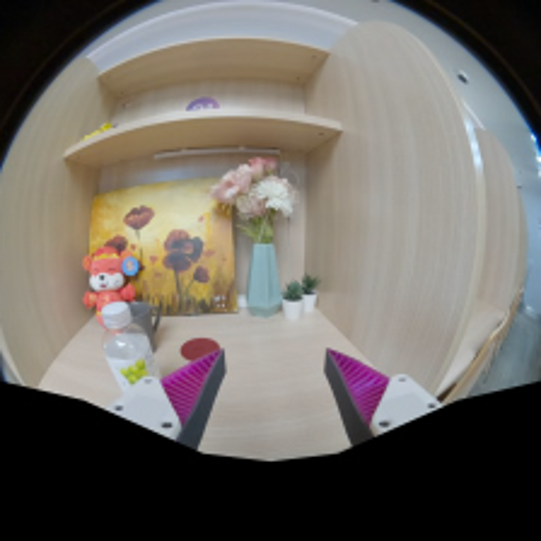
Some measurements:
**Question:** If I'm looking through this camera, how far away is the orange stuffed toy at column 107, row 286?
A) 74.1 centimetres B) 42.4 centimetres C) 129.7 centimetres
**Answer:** B

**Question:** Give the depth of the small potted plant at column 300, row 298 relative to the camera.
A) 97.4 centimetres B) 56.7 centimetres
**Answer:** B

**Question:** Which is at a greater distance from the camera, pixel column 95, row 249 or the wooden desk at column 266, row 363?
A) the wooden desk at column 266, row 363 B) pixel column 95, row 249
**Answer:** B

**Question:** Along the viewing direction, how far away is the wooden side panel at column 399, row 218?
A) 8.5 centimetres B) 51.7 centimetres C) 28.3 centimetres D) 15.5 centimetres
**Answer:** C

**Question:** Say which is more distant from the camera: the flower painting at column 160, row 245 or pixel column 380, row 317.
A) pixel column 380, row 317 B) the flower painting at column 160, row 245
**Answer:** B

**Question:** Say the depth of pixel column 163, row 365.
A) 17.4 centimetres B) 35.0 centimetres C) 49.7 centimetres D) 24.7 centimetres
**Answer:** B

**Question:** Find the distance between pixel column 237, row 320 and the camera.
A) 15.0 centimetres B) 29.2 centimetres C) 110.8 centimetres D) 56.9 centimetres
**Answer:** D

